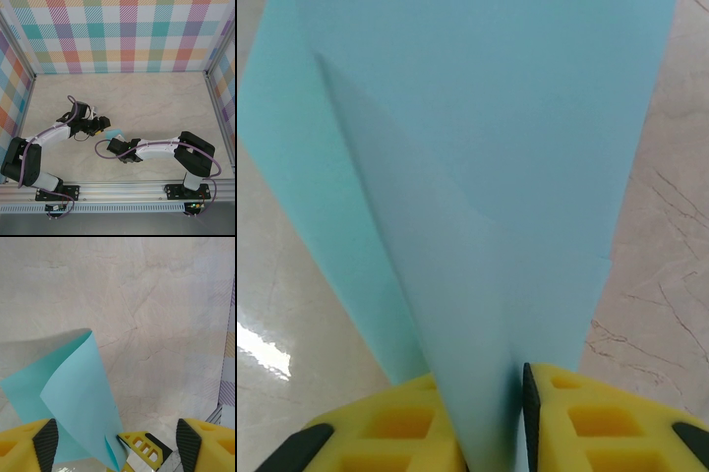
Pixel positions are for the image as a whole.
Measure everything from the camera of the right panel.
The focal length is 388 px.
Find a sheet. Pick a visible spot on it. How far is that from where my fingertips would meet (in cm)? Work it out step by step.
Where the fingertips would meet: at (501, 382), depth ≈ 9.3 cm
Sheet: at (480, 147), depth ≈ 9.3 cm
Ahead = object depth - fingertip depth = 9.3 - 9.3 = 0.0 cm
Right of the fingertips ≈ -0.5 cm
Down from the fingertips ≈ -5.7 cm
Distance = sqrt(ahead^2 + right^2 + down^2) = sqrt(0.0^2 + (-0.5)^2 + (-5.7)^2) = 5.7 cm
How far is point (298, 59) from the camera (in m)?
0.08
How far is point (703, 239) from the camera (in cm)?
11.2
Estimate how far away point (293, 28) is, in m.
0.08
